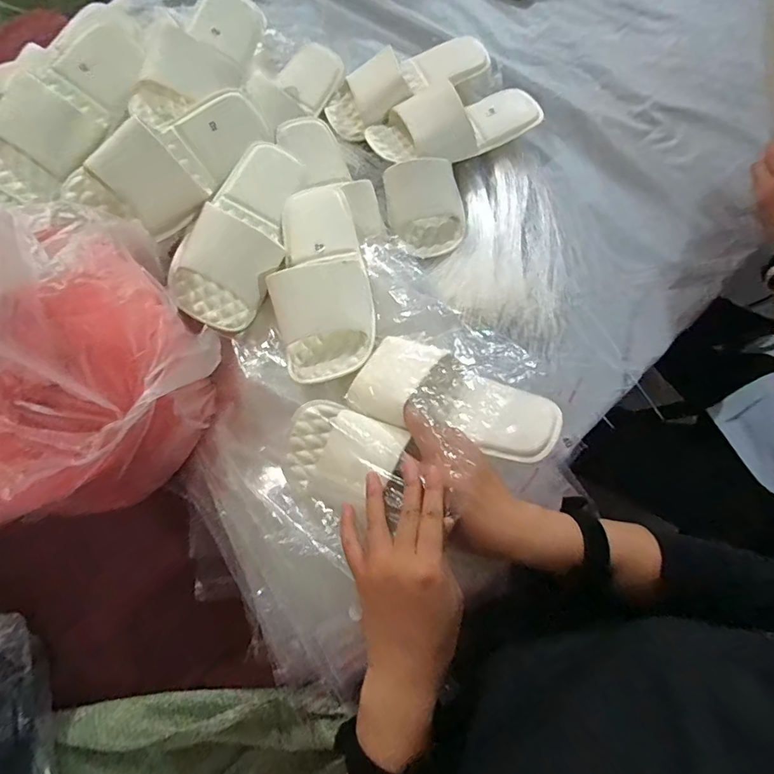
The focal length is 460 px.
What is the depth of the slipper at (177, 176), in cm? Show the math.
Opposite edges: (239, 91), (117, 215)
True size across the line of sight ≈ 19.5 cm
Size in the image = sqrt((239 - 117)^2 + (215 - 91)^2) = 174 px
Distance from the camera = focal length * true size / size in the image = 460 * 19.5 / 174 = 51.6 cm
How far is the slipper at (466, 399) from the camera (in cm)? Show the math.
Opposite edges: (361, 368), (560, 434)
True size across the line of sight ≈ 19.6 cm
Size in the image = sqrt((560 - 361)^2 + (434 - 368)^2) = 210 px
Distance from the camera = focal length * true size / size in the image = 460 * 19.6 / 210 = 42.9 cm
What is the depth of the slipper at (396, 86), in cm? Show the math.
Opposite edges: (328, 122), (476, 39)
True size across the line of sight ≈ 23.4 cm
Size in the image = sqrt((476 - 328)^2 + (122 - 39)^2) = 170 px
Distance from the camera = focal length * true size / size in the image = 460 * 23.4 / 170 = 63.3 cm
